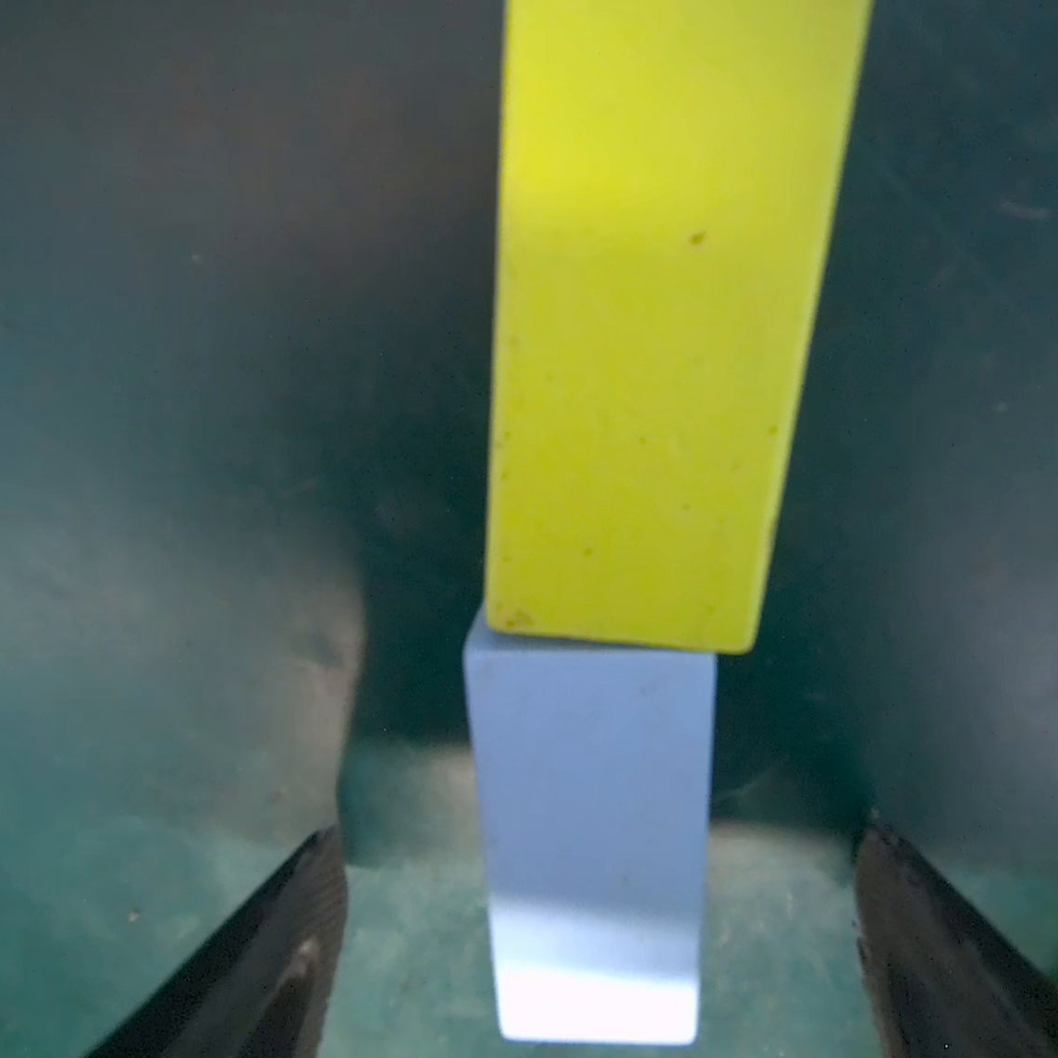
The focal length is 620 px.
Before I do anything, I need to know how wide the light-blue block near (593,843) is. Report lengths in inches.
1.1 in.
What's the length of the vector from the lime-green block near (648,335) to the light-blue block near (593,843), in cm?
5.7 cm.
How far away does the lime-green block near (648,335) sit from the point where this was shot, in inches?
2.3 in.
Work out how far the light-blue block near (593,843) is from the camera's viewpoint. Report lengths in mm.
78 mm.
